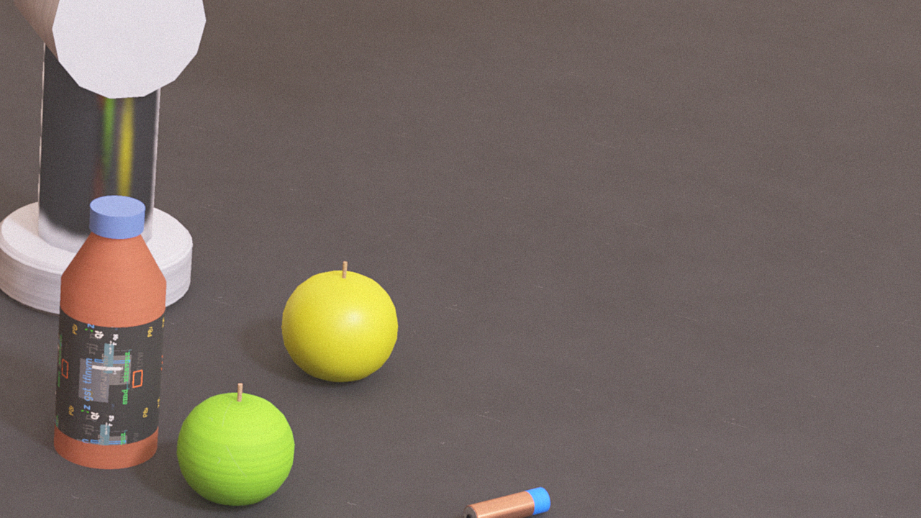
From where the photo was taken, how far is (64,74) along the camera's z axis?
1741mm

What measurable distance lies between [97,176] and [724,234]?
478 mm

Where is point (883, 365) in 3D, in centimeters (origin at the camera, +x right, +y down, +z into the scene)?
(27.2, 6.8, 182.8)

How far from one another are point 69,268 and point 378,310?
8.33 inches

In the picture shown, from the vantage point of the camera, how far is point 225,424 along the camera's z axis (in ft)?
5.07

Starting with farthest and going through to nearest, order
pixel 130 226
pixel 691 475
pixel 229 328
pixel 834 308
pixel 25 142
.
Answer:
pixel 25 142
pixel 834 308
pixel 229 328
pixel 691 475
pixel 130 226

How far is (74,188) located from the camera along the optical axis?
1.77 meters

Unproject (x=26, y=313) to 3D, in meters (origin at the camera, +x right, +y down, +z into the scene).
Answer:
(-0.271, 0.034, 1.777)

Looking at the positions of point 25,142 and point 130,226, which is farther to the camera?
point 25,142

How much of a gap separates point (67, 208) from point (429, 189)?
0.34m

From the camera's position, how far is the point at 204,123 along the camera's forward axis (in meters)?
2.11

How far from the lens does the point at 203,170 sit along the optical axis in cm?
202.2

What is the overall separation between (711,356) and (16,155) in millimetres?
533

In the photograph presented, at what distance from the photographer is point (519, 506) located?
5.194 feet

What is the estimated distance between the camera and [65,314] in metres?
1.58

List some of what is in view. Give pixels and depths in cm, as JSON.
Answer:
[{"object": "bottle", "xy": [110, 342], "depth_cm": 156.9}]

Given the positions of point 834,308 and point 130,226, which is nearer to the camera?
point 130,226

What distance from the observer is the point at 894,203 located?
2.09 meters
